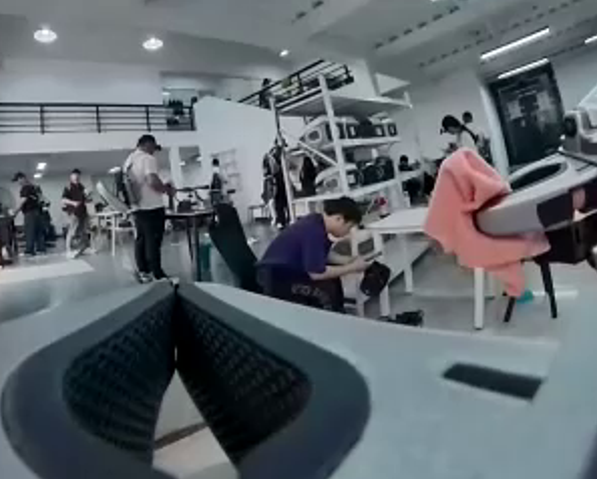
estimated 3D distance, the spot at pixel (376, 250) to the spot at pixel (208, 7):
2.5 m
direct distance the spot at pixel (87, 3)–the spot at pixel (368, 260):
2.6 m
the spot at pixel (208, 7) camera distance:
2.0 m
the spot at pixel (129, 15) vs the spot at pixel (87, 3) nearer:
the spot at pixel (87, 3)
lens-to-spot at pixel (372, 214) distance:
3.1 m
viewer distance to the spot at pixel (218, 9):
2.1 m
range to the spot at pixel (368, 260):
2.2 m
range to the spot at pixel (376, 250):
2.6 m
